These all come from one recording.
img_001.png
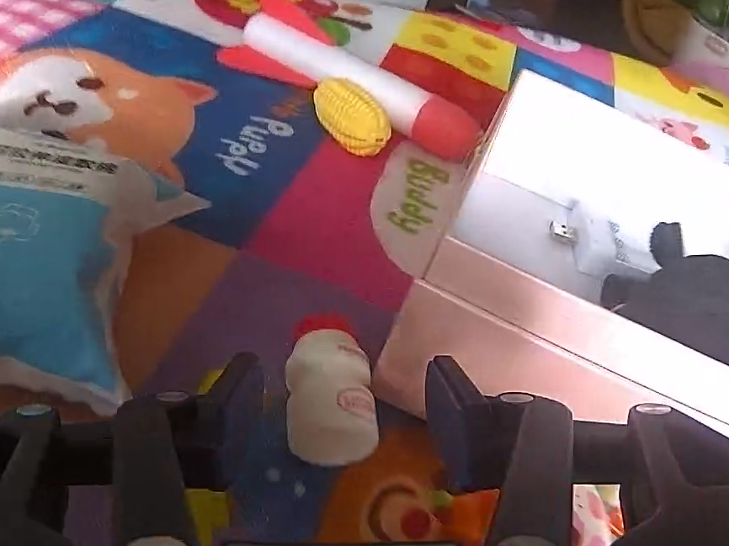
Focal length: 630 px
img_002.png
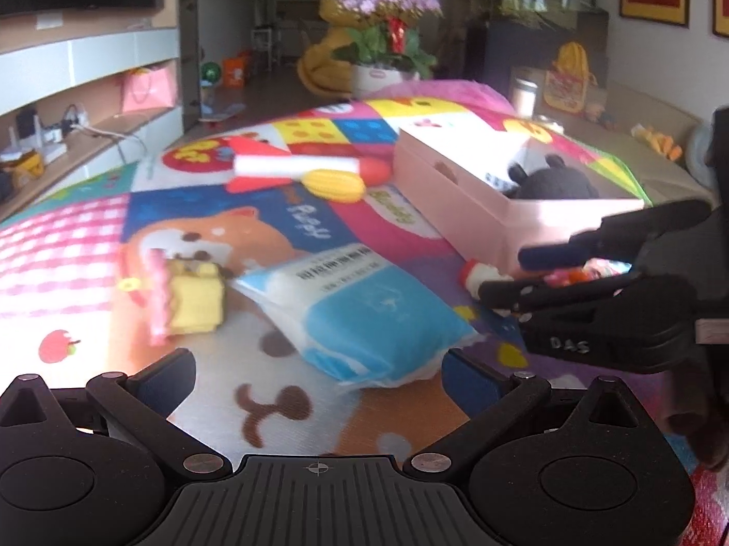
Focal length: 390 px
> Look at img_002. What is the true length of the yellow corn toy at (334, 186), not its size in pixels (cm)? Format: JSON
{"value_cm": 6.5}
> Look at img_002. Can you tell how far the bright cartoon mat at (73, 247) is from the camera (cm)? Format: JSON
{"value_cm": 28.7}
